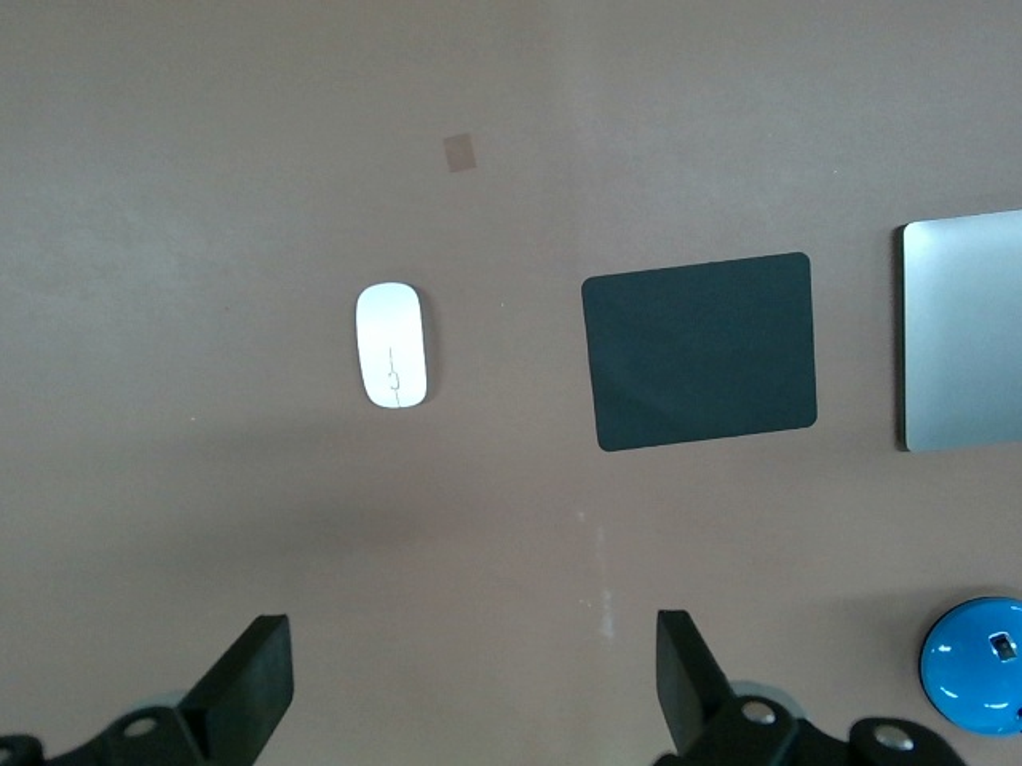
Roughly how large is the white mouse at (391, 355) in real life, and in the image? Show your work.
True size ≈ 11.2 cm
Endpoints: (385, 283), (396, 407)
Apparent size = sqrt((396 - 385)^2 + (407 - 283)^2) = 124 px
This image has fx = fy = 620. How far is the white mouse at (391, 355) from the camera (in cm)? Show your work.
Depth = focal length * true size / apparent size = 620 * 11.2 / 124 = 56.0 cm
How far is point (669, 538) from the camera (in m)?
0.601
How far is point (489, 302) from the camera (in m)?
0.559
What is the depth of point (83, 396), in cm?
57.2
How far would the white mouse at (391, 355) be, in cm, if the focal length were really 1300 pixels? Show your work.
Depth = focal length * true size / apparent size = 1300 * 11.2 / 124 = 117.4 cm
